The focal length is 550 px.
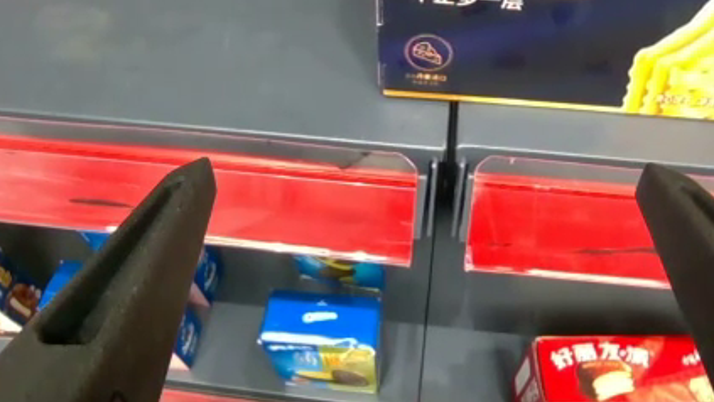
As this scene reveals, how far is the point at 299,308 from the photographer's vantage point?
1.533 feet

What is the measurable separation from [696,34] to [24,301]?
623 millimetres

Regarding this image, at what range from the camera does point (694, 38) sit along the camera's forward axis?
0.555ft

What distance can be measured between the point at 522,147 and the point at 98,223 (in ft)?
0.581

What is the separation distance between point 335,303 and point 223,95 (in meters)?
0.280

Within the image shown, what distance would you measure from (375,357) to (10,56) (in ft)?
1.126

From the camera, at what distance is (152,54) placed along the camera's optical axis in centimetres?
23.6

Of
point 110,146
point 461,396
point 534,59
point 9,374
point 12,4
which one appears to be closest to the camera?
point 9,374

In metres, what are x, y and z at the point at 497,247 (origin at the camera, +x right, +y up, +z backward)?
(0.053, -0.018, -0.206)

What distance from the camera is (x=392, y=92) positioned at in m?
0.213

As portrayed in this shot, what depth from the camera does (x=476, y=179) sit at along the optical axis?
0.637 ft

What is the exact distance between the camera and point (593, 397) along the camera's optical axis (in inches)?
16.63

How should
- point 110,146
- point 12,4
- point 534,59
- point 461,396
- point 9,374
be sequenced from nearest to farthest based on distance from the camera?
1. point 9,374
2. point 534,59
3. point 110,146
4. point 12,4
5. point 461,396

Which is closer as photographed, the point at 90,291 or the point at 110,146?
the point at 90,291

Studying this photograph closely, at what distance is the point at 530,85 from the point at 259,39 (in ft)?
0.380

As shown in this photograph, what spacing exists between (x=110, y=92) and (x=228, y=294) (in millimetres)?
413

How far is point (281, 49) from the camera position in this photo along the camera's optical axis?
0.233 m

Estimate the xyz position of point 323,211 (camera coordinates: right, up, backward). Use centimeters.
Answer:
(-1.3, -0.4, -21.5)

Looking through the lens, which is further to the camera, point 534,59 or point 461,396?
point 461,396

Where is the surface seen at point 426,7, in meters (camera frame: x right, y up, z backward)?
(0.023, 0.064, -0.179)

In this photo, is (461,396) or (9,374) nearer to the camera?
(9,374)

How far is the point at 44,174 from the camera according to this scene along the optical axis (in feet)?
0.750

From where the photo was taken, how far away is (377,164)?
0.202 meters
